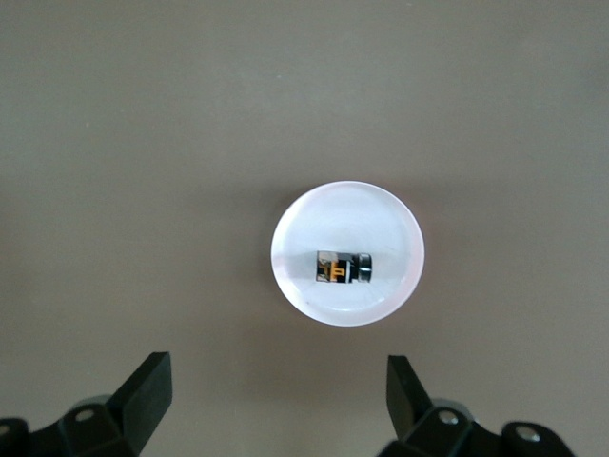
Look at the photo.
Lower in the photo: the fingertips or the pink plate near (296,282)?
the fingertips
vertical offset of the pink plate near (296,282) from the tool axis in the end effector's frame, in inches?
1.7 down
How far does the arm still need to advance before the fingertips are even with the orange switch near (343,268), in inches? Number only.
10.6
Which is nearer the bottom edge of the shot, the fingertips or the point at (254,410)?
the point at (254,410)
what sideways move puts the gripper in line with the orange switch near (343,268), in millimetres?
57 to the right
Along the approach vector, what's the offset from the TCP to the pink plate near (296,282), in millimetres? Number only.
307
